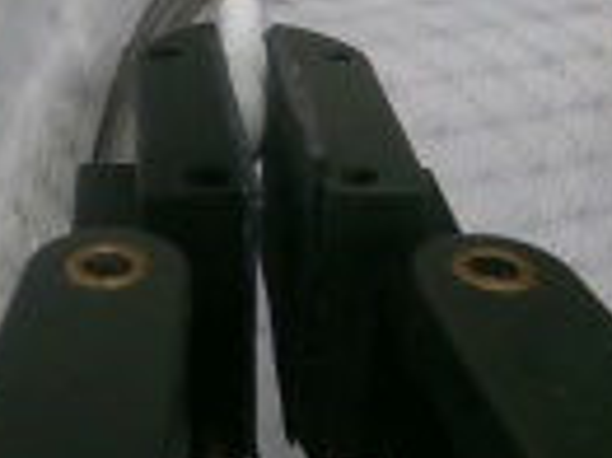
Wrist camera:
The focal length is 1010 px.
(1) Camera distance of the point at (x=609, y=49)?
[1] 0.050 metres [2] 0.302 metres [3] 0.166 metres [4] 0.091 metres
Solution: 3
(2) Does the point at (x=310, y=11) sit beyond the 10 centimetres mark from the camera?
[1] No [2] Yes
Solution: 2
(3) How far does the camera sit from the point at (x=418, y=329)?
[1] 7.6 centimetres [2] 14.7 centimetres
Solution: 1
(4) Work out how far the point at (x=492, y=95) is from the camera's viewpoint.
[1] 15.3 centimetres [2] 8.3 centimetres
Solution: 1
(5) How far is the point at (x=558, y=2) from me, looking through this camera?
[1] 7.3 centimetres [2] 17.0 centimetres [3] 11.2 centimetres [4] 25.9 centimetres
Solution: 2
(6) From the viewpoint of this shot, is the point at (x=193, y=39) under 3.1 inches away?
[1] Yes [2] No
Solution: 2
